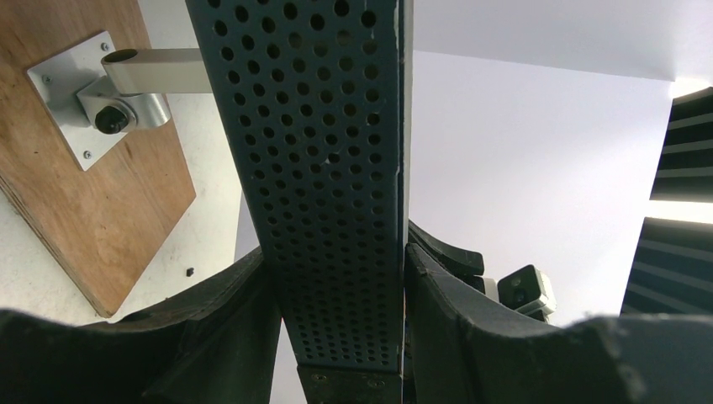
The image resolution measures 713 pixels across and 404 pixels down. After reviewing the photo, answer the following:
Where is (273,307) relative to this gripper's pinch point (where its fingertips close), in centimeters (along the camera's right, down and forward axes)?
(-2.3, 1.8, -2.4)

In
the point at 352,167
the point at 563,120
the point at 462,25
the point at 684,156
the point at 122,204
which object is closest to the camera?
the point at 352,167

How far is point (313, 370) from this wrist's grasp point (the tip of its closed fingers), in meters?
0.05

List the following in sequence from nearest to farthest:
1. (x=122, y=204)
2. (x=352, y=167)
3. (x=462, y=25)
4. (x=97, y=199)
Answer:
(x=352, y=167)
(x=97, y=199)
(x=122, y=204)
(x=462, y=25)

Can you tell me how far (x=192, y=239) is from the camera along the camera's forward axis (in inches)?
24.12

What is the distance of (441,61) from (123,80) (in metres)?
0.71

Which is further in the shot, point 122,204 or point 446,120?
point 446,120

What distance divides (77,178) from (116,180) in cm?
5.3

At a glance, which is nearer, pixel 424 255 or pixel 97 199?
pixel 424 255

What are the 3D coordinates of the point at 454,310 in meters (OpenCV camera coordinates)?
(0.022, 0.023, 0.079)

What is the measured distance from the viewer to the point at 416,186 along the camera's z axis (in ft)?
2.79

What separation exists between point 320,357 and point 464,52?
0.85m

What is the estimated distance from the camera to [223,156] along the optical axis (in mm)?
690

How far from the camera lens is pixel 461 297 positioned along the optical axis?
0.288 ft

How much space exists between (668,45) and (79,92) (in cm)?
96.0

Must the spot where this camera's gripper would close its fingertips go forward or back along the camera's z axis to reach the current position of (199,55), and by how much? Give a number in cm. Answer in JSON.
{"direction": "forward", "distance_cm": 16.1}

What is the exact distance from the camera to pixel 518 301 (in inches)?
12.81

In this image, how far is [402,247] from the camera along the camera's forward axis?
10.5 cm

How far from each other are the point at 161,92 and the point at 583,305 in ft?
3.13

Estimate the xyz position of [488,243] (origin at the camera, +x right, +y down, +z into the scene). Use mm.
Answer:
(314, 87, 849)

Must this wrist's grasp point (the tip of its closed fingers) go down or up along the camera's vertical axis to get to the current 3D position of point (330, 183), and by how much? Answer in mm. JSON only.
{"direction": "up", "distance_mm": 23}

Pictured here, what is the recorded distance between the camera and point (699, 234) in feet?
5.43

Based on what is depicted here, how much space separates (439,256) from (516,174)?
1.995ft

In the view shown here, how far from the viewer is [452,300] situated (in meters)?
0.09

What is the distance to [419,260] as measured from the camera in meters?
0.12

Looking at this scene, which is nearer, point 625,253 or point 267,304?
point 267,304

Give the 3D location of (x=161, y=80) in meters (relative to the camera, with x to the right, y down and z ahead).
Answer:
(-0.167, -0.109, 0.312)
